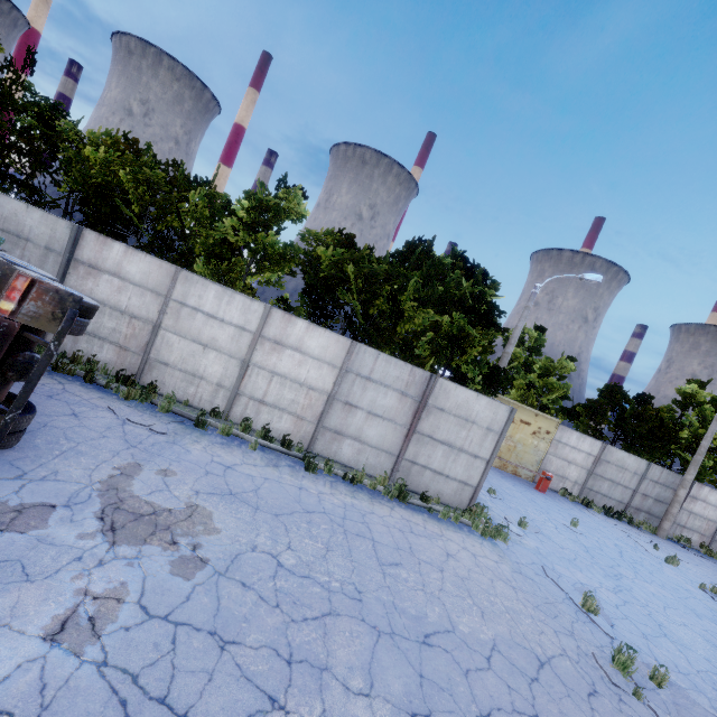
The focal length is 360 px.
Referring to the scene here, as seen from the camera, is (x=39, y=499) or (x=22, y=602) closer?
(x=22, y=602)

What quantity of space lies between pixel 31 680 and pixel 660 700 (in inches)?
379

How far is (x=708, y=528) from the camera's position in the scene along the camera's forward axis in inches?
856

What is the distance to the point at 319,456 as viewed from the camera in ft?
36.6

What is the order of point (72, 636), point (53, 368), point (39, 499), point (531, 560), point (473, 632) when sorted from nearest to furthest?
point (72, 636) → point (39, 499) → point (473, 632) → point (53, 368) → point (531, 560)

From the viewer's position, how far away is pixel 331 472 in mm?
10109

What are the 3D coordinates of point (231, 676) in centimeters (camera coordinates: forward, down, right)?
(393, 348, -139)

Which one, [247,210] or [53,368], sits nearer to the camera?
[53,368]

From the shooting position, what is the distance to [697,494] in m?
21.5

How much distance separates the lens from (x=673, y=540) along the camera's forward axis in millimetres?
21219

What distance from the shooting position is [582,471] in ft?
68.6

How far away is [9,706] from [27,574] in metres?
1.47

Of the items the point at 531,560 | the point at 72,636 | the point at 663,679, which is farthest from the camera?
the point at 531,560

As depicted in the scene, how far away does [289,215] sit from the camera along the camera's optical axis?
11773 mm

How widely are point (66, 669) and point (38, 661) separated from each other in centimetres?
26

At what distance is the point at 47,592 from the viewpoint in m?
3.99

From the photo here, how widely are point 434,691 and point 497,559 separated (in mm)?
5337

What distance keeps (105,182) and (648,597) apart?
21820 millimetres

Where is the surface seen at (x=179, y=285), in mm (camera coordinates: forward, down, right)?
(10391, -2127, -5179)

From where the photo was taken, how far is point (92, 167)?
11.7 meters

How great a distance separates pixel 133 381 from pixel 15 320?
216 inches

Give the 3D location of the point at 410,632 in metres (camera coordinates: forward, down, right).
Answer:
(5.62, 4.30, 0.82)

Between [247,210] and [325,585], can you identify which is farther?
[247,210]
